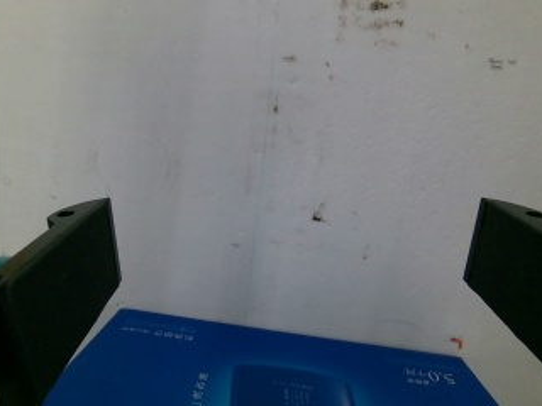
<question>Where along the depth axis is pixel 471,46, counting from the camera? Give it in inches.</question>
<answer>8.9in</answer>
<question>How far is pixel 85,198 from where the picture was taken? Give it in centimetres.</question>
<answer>24.6cm</answer>
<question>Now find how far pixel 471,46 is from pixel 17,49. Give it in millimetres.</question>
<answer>284mm</answer>
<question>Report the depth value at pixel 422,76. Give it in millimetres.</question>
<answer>230mm</answer>
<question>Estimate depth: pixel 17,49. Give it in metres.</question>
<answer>0.228m</answer>
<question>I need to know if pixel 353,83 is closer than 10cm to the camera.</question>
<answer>no</answer>
